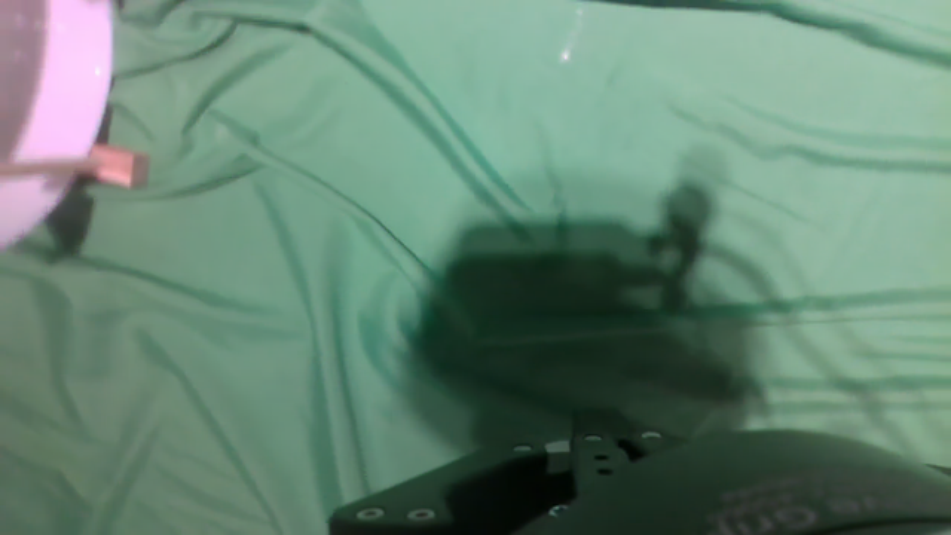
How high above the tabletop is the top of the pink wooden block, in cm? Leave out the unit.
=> 1.8
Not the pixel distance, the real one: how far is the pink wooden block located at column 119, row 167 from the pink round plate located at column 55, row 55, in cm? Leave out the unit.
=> 6.8
